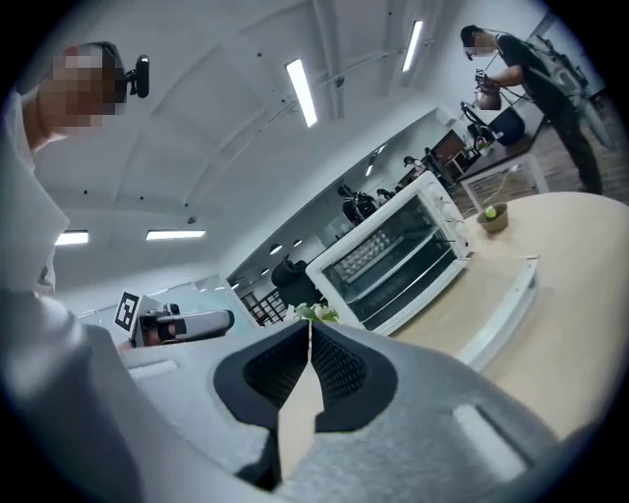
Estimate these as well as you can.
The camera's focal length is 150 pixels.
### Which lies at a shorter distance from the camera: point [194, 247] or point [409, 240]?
point [409, 240]

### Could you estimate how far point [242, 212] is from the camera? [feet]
11.9

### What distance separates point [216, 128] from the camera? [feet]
6.2

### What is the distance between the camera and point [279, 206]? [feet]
11.6

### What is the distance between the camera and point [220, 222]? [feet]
12.3

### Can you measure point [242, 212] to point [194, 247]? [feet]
5.8

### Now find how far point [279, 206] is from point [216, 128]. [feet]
7.1

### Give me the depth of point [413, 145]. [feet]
11.7

